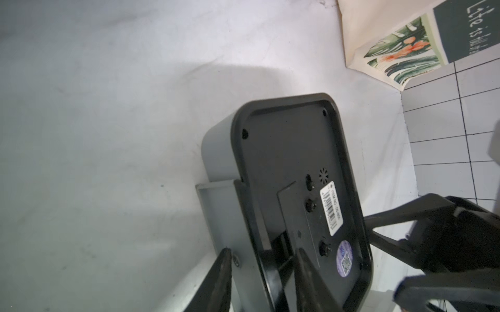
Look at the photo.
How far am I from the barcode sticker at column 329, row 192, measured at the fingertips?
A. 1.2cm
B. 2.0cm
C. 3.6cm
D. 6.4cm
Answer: D
